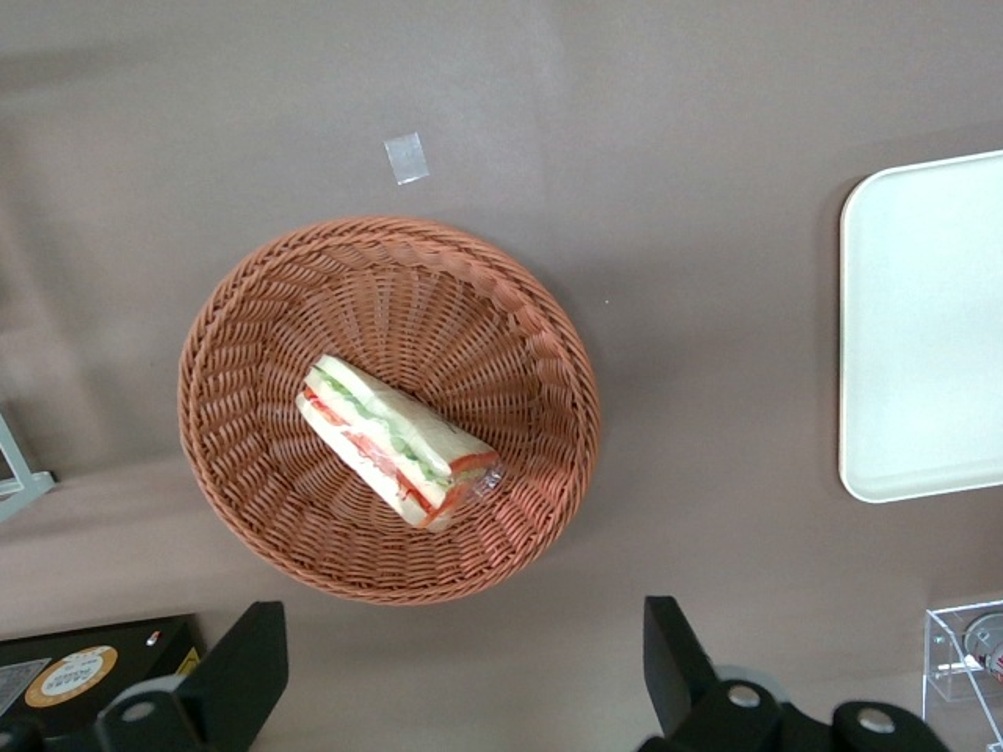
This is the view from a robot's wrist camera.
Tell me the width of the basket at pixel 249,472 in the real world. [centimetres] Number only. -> 29.4
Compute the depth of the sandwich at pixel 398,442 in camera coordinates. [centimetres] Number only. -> 38.7
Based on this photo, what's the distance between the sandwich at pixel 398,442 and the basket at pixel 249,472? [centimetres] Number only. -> 15.4
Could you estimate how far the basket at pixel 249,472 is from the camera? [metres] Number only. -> 0.466
